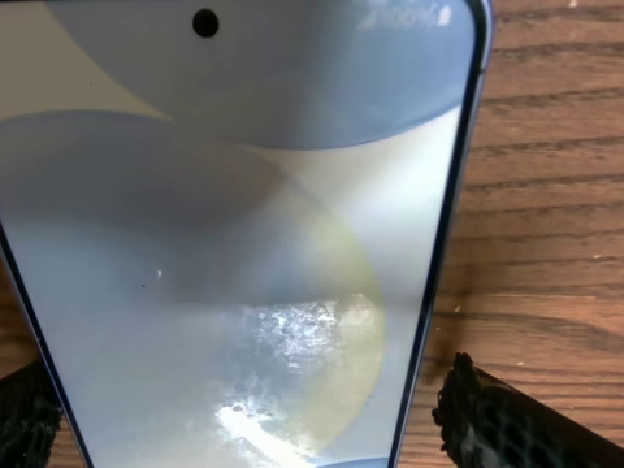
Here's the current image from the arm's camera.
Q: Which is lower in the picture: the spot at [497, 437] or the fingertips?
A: the spot at [497, 437]
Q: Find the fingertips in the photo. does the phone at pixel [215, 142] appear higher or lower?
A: higher
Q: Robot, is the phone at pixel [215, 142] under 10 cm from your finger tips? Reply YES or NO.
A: YES
